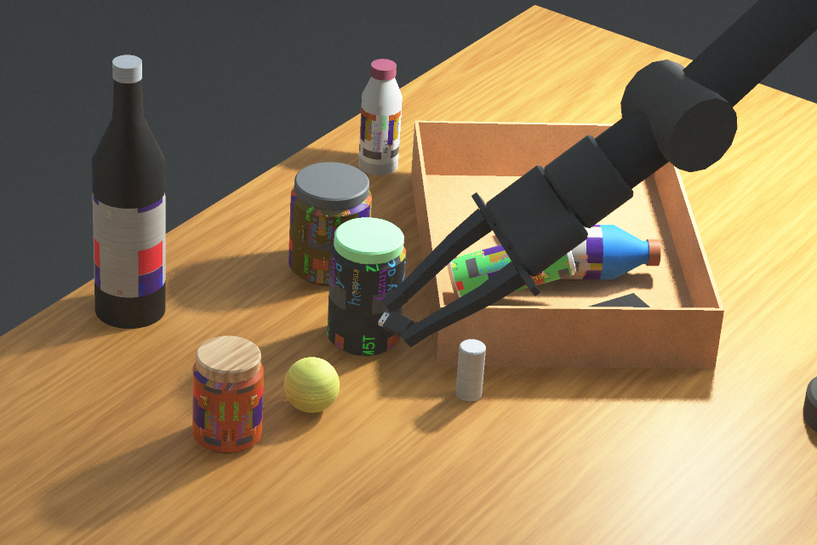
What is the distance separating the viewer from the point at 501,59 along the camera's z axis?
9.961 ft

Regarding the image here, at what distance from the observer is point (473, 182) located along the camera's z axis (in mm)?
2754

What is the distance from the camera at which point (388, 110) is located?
271.5 cm

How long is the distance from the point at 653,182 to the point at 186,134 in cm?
157.0

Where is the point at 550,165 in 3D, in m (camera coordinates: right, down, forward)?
(0.122, -0.092, 1.985)

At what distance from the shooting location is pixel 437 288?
2.42 meters

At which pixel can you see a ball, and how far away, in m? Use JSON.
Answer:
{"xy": [311, 385], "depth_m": 2.314}

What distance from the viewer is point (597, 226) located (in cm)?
256.8

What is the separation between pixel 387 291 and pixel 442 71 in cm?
66.7

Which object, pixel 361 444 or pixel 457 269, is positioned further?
pixel 457 269

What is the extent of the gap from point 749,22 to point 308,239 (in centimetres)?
69.6

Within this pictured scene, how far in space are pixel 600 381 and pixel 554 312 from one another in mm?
90

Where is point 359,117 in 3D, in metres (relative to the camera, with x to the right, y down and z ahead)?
(-0.061, -0.195, 2.881)

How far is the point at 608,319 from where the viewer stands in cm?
241.3

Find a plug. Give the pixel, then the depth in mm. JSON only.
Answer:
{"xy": [395, 323], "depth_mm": 2014}

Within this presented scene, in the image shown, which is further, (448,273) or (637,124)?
(448,273)

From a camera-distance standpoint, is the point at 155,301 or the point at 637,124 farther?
the point at 155,301

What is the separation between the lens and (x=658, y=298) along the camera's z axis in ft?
8.40

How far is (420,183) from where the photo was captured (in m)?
2.63
